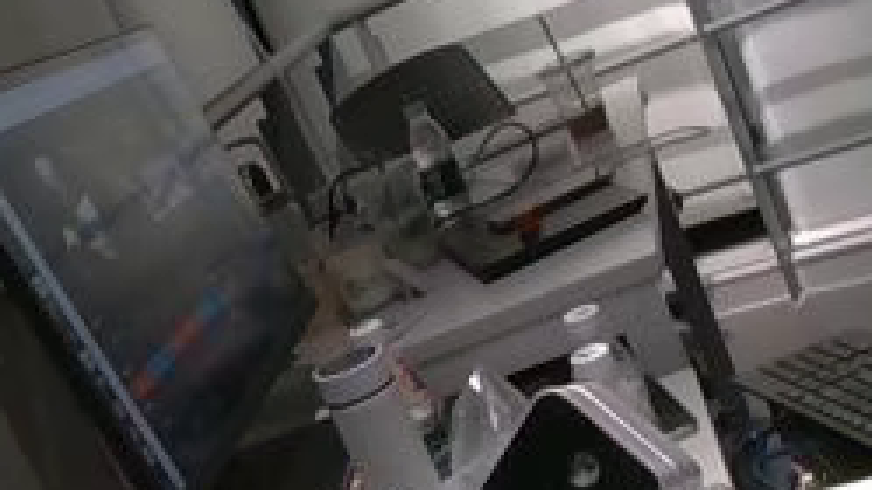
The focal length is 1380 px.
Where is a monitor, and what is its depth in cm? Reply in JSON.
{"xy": [82, 166], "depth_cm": 116.8}
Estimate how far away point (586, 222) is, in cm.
162.4
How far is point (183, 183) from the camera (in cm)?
138.3
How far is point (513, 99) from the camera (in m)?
3.13
